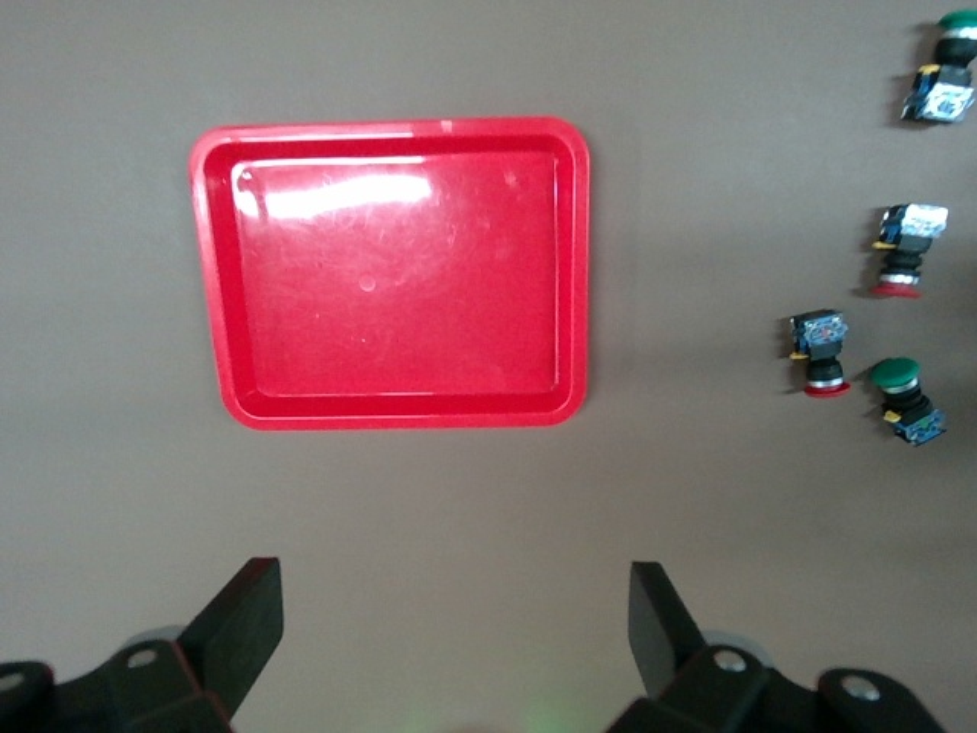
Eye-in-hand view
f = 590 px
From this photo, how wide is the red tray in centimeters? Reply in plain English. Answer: That'd be about 33.2 cm.
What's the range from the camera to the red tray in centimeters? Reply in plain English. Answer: The depth is 53.5 cm.
